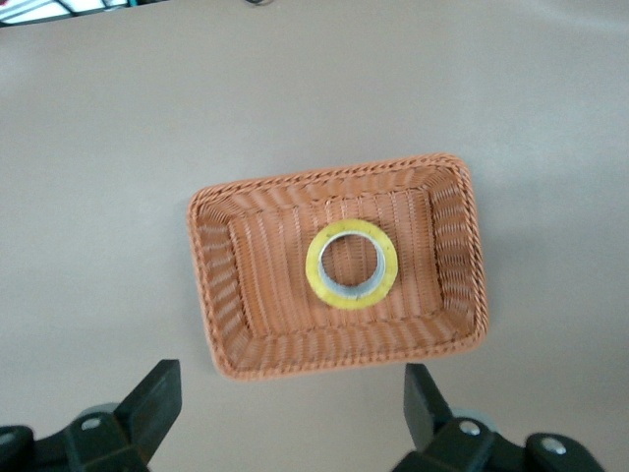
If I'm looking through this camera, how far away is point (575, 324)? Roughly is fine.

Maybe 53 cm.

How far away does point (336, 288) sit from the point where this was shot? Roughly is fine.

50 cm or so.

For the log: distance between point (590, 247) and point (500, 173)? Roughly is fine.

Around 16 cm.

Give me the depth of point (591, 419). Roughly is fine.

The depth is 54 cm.

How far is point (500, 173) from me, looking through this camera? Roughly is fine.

It's roughly 51 cm from the lens.

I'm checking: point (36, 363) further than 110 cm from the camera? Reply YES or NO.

NO.

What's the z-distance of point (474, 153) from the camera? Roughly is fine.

It's roughly 51 cm from the lens.

